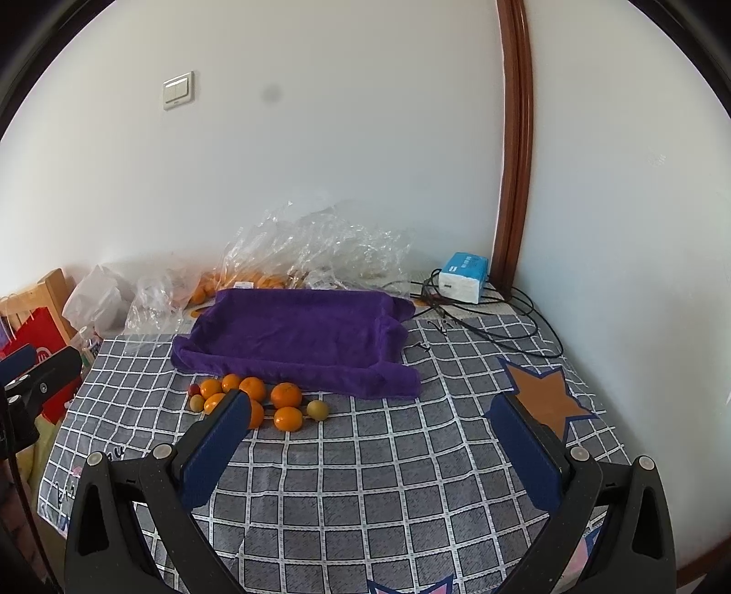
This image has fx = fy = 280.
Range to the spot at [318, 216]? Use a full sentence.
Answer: From the lens, the spot at [318, 216] is about 59.6 cm away.
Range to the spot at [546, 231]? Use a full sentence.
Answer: From the lens, the spot at [546, 231] is about 51.7 cm away.
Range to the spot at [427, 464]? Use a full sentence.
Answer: From the lens, the spot at [427, 464] is about 27.7 cm away.
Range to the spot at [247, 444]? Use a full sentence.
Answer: From the lens, the spot at [247, 444] is about 29.3 cm away.
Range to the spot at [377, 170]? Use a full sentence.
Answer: From the lens, the spot at [377, 170] is about 57.0 cm away.
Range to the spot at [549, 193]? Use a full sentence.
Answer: From the lens, the spot at [549, 193] is about 48.1 cm away.
